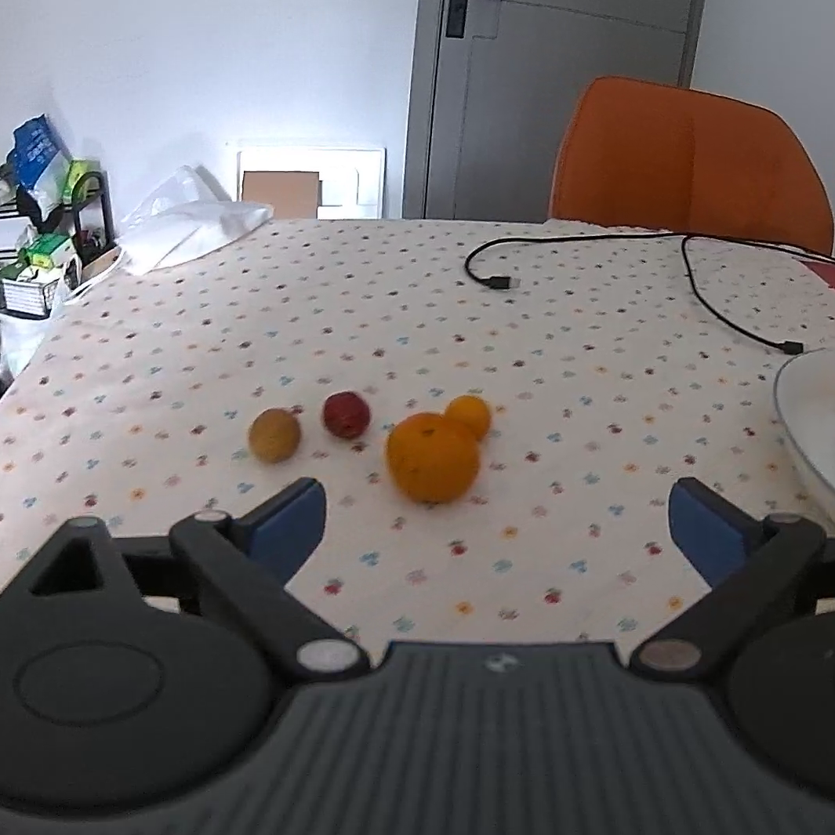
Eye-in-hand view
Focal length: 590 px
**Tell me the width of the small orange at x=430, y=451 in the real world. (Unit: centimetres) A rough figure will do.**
~4 cm.

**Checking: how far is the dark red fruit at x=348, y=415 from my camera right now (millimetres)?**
~282 mm.

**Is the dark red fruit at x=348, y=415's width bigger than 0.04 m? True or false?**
False.

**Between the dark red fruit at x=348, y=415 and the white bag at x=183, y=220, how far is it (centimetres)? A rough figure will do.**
~29 cm.

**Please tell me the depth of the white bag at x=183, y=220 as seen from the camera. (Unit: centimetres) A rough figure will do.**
~44 cm.

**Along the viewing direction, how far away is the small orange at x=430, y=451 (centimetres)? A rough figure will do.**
~25 cm.

